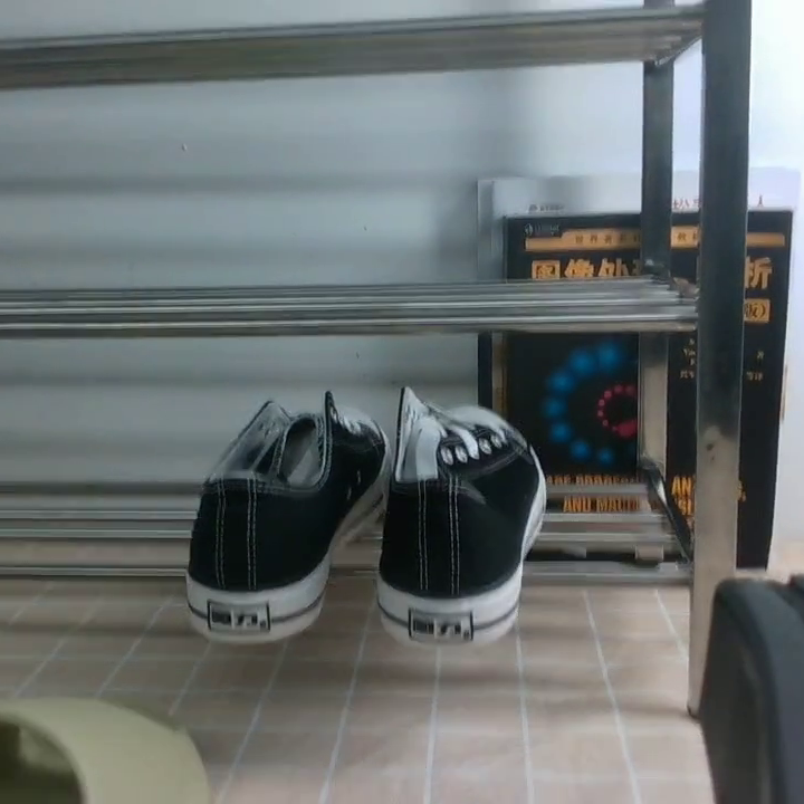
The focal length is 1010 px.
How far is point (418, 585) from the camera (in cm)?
47.1
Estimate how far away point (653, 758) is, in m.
0.499
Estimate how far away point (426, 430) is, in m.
0.530
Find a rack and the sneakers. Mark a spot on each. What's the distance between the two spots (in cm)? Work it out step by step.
Rack: at (142, 313), depth ≈ 63.5 cm
Sneakers: at (276, 525), depth ≈ 47.8 cm
Gap across the image ≈ 15.3 cm
Depth gap = 63.5 - 47.8 = 15.7 cm
Straight-line distance = sqrt(gap across the image^2 + depth gap^2) = sqrt(15.3^2 + 15.7^2) = 21.9 cm
